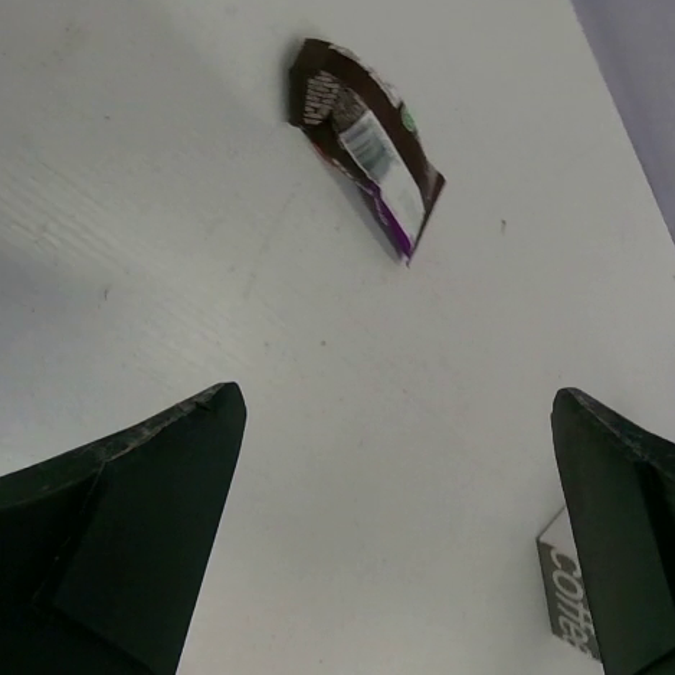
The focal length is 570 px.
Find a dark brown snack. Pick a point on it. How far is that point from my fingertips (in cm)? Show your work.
Where the fingertips would meet: at (394, 398), depth ~ 14.9 cm
Dark brown snack: at (354, 117), depth ~ 26.4 cm
Ahead = object depth - fingertip depth = 26.4 - 14.9 = 11.5 cm
Right of the fingertips ~ -2.3 cm
Down from the fingertips ~ -11.9 cm
Straight-line distance = sqrt(ahead**2 + right**2 + down**2) = sqrt(11.5**2 + (-2.3)**2 + (-11.9)**2) = 16.7 cm
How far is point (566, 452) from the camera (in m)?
0.137
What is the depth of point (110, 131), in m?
0.224
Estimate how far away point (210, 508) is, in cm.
12.8
